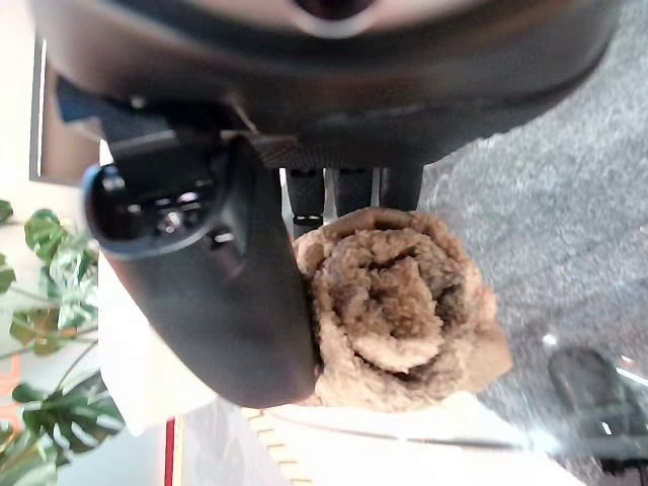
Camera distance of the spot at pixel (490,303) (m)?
Approx. 0.093 metres.

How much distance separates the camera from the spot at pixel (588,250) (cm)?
Approx. 40.9 centimetres.

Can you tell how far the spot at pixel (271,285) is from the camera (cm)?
Approx. 6.7 centimetres.

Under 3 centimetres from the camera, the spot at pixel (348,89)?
No.

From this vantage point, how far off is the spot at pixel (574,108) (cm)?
Approx. 41.6 centimetres.

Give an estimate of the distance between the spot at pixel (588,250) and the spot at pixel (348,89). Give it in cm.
Approx. 50.5 centimetres.

